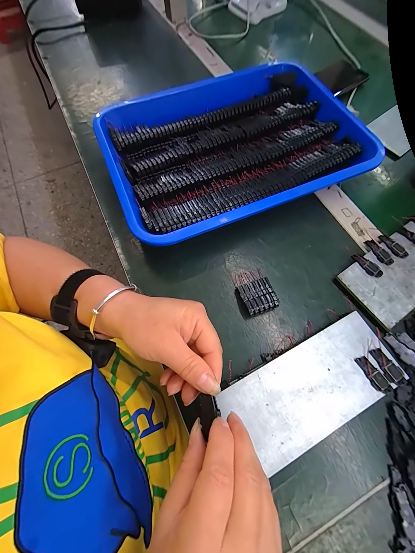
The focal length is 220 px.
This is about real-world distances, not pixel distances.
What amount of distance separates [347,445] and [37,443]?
0.890 ft

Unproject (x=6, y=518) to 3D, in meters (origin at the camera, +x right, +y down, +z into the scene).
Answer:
(-0.125, 0.151, 0.138)

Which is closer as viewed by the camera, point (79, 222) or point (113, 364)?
point (113, 364)

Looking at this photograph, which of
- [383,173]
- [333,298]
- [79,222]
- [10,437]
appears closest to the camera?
[10,437]

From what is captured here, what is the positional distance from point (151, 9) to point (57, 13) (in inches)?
9.71

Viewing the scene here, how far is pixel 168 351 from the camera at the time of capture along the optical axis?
0.583 feet

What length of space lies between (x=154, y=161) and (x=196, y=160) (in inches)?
2.44

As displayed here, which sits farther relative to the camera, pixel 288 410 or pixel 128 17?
pixel 128 17

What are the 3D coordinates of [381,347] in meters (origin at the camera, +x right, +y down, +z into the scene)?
(0.184, 0.075, 0.233)

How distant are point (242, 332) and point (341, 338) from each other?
0.348ft

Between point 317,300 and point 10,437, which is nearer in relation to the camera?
point 10,437

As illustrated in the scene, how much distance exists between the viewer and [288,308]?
0.877ft

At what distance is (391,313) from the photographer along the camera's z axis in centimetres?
25.7

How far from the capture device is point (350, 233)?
0.307 meters

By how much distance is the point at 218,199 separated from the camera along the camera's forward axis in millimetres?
289

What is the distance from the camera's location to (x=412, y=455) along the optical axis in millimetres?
210

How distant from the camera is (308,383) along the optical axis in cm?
22.4

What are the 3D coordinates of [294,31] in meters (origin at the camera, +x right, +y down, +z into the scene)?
(0.231, -0.654, 0.590)

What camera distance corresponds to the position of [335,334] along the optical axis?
0.791 ft

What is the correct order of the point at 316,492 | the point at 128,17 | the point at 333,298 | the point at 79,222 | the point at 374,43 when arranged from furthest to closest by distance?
the point at 79,222, the point at 128,17, the point at 374,43, the point at 333,298, the point at 316,492

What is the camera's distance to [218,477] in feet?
0.423

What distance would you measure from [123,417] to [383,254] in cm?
35.7

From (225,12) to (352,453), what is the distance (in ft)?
3.021
